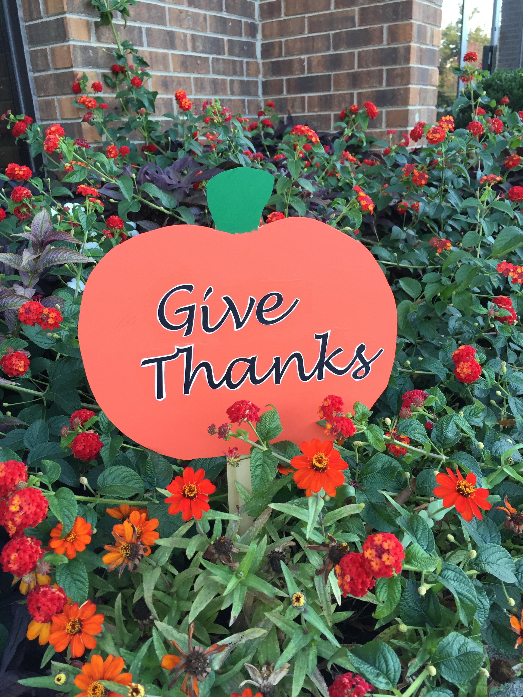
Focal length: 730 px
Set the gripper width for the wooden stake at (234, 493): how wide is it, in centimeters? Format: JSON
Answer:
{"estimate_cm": 2.8}
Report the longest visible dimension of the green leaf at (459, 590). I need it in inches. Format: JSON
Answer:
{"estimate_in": 2.5}
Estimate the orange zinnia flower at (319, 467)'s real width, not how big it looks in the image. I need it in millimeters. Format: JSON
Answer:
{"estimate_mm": 54}
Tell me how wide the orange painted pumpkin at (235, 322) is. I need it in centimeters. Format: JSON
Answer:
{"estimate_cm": 30.8}
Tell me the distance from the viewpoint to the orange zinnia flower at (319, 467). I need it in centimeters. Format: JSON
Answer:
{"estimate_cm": 73.8}
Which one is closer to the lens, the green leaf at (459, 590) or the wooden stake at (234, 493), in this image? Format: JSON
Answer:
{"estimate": "green leaf"}
